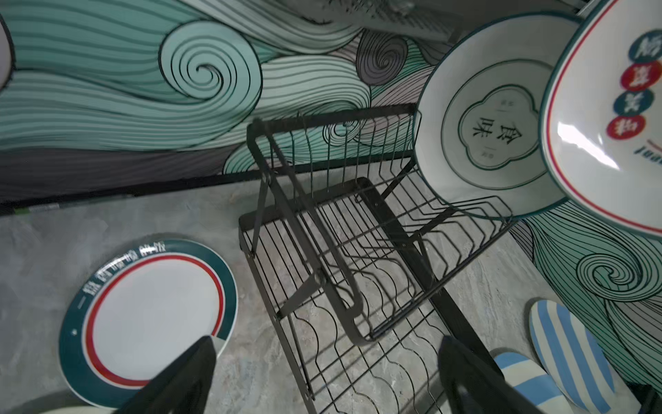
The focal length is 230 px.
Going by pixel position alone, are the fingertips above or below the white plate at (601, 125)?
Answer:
Below
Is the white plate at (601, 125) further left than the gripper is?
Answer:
No
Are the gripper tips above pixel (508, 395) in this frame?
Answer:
Yes
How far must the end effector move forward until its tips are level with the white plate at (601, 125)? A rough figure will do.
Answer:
Roughly 6 in
